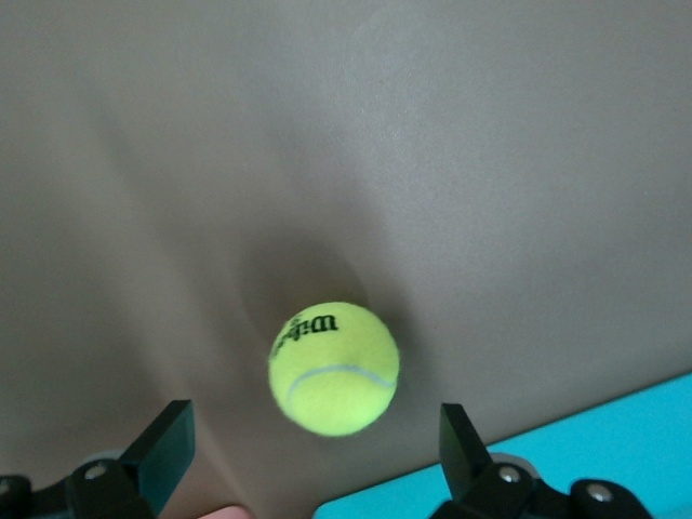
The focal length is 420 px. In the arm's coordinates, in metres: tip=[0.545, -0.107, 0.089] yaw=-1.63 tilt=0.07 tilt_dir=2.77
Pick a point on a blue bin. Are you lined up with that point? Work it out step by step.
Blue bin: pixel (616, 443)
Where the gripper would land: (324, 391)
Gap right in the image ≈ 0.153 m
Gap up in the image ≈ -0.050 m
Image right, in the arm's axes = (cos(yaw), sin(yaw)) = (cos(-1.63), sin(-1.63)) = (-0.059, -0.998)
Image up, in the arm's axes = (-sin(yaw), cos(yaw)) = (0.998, -0.059)
Move = gap right × image right + gap up × image up = 0.153 × (-0.059, -0.998) + (-0.050) × (0.998, -0.059) = (-0.059, -0.150) m
Goal = tip + move = (0.545, -0.107) + (-0.059, -0.150) = (0.486, -0.257) m
Length of the move = √((-0.059)² + (-0.150)²) = 0.161 m
Lined up (within 0.02 m)? 0.161 ≥ 0.02, so no
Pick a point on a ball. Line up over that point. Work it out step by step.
Ball: pixel (333, 369)
Where the gripper would land: (324, 391)
Gap right in the image ≈ 0.005 m
Gap up in the image ≈ 0.008 m
Image right, in the arm's axes = (cos(yaw), sin(yaw)) = (cos(-1.63), sin(-1.63)) = (-0.059, -0.998)
Image up, in the arm's axes = (-sin(yaw), cos(yaw)) = (0.998, -0.059)
Move = gap right × image right + gap up × image up = 0.005 × (-0.059, -0.998) + 0.008 × (0.998, -0.059) = (0.008, -0.005) m
Goal = tip + move = (0.545, -0.107) + (0.008, -0.005) = (0.553, -0.112) m
Length of the move = √(0.008² + (-0.005)²) = 0.009 m
Already lined up (within 0.02 m)? 0.009 < 0.02, so yes
